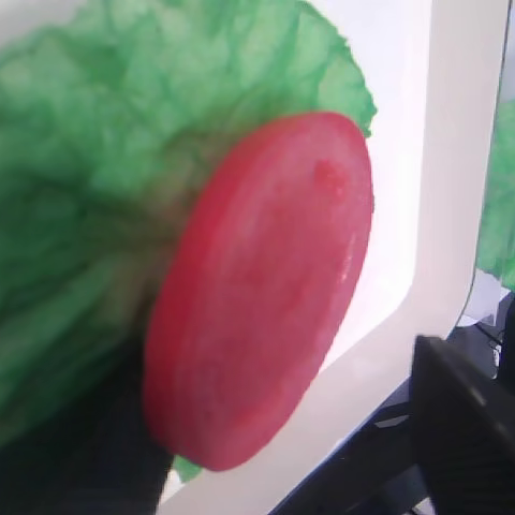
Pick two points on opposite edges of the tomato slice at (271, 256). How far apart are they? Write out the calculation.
Real size ≈ 7.7 cm
Edge pixels: (183, 455), (335, 113)
Size in the image = √((335 − 183)² + (455 − 113)²) = 374 px
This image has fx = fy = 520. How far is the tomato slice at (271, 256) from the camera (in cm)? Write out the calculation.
Distance from the camera = focal length × real size / size in the image = 520 × 7.7 / 374 = 10.7 cm
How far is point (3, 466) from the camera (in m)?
0.07
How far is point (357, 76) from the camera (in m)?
0.14
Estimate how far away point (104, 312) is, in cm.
10.6
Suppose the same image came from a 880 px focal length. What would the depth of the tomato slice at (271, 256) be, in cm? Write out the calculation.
Distance from the camera = focal length × real size / size in the image = 880 × 7.7 / 374 = 18.1 cm
